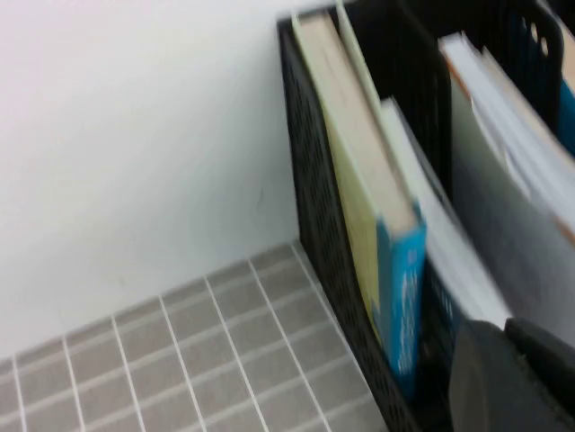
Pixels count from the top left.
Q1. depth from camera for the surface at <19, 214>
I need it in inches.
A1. 15.9 inches.

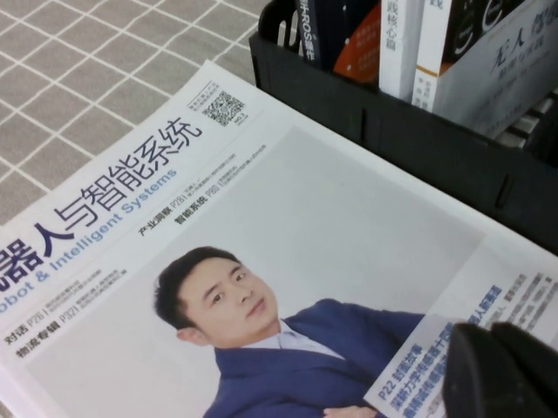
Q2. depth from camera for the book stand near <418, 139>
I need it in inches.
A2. 10.8 inches.

